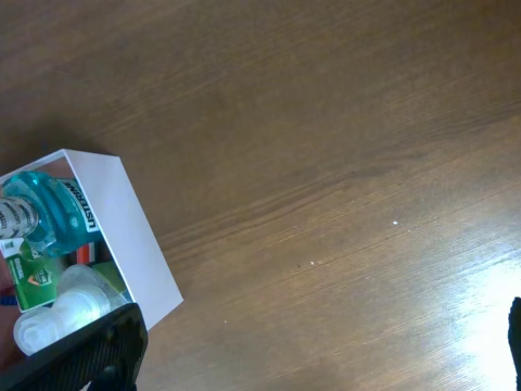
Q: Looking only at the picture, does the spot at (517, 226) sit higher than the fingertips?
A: yes
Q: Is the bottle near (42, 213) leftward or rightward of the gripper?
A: left
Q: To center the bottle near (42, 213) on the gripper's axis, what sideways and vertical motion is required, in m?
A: left: 0.223 m / down: 0.061 m
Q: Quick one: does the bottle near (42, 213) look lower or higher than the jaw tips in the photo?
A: higher
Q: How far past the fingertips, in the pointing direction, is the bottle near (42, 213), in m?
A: roughly 0.180 m
